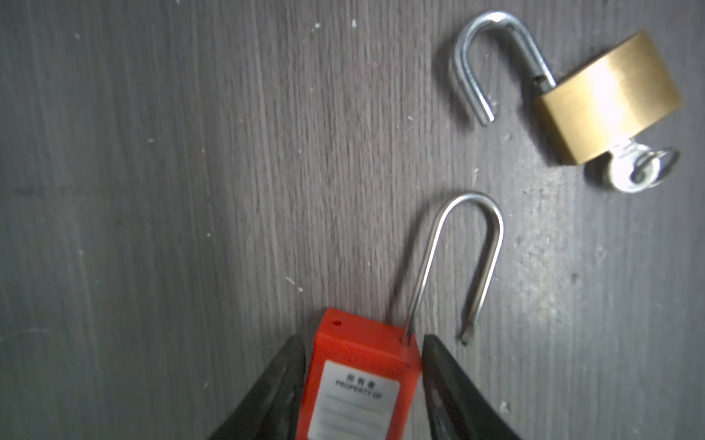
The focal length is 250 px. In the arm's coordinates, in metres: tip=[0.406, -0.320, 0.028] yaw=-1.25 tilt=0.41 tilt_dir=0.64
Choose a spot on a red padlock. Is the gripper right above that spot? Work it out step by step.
Red padlock: pixel (365, 361)
Going straight down, the gripper lands at: (359, 352)
Offset right in the picture ≈ 0.003 m
Offset up in the picture ≈ 0.003 m
Picture right, in the arm's axes = (cos(yaw), sin(yaw)) = (cos(-1.25), sin(-1.25)) = (0.315, -0.949)
Picture up, in the arm's axes = (-sin(yaw), cos(yaw)) = (0.949, 0.315)
Move = offset right * picture right + offset up * picture up = 0.003 * (0.315, -0.949) + 0.003 * (0.949, 0.315) = (0.004, -0.002) m
Target = tip + move = (0.406, -0.320) + (0.004, -0.002) = (0.410, -0.322) m
Distance to move = sqrt(0.004^2 + (-0.002)^2) = 0.004 m
Lined up (within 0.02 m)? 0.004 < 0.02, so yes
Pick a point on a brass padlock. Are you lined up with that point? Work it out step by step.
Brass padlock: pixel (613, 99)
Going straight down, the gripper lands at: (359, 352)
Offset right in the picture ≈ 0.083 m
Offset up in the picture ≈ 0.086 m
Picture right, in the arm's axes = (cos(yaw), sin(yaw)) = (cos(-1.25), sin(-1.25)) = (0.315, -0.949)
Picture up, in the arm's axes = (-sin(yaw), cos(yaw)) = (0.949, 0.315)
Move = offset right * picture right + offset up * picture up = 0.083 * (0.315, -0.949) + 0.086 * (0.949, 0.315) = (0.108, -0.052) m
Target = tip + move = (0.406, -0.320) + (0.108, -0.052) = (0.514, -0.372) m
Distance to move = sqrt(0.108^2 + (-0.052)^2) = 0.120 m
Lined up (within 0.02 m)? 0.120 >= 0.02, so no
